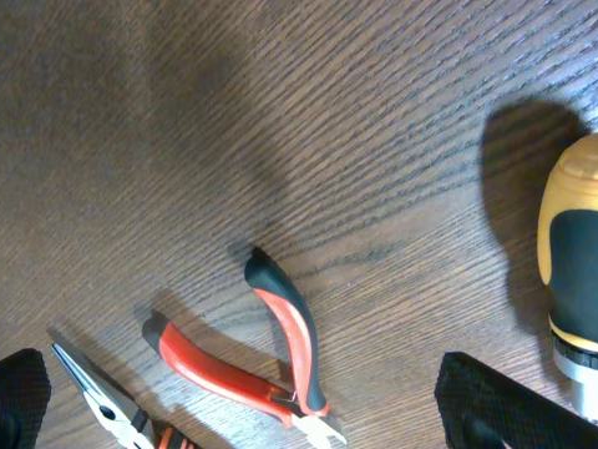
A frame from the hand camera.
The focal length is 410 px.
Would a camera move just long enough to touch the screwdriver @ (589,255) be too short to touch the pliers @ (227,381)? yes
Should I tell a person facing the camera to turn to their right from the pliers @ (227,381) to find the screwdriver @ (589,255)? no
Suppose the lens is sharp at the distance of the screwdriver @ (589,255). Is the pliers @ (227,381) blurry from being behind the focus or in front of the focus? behind the focus
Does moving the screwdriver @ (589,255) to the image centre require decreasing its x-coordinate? yes
